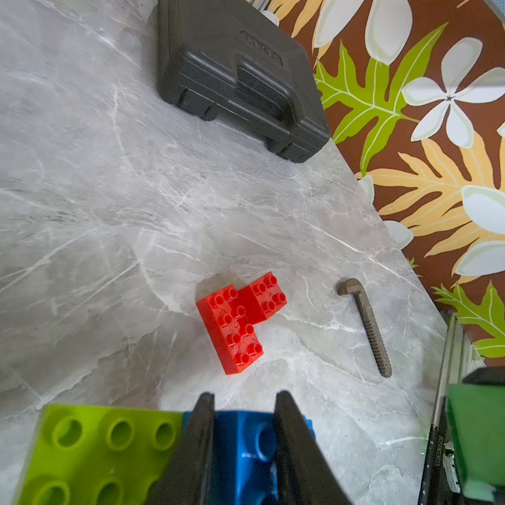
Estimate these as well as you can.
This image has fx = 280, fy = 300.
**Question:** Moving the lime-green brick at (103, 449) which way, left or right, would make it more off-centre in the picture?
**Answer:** left

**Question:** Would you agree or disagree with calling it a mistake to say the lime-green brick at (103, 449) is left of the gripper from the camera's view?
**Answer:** disagree

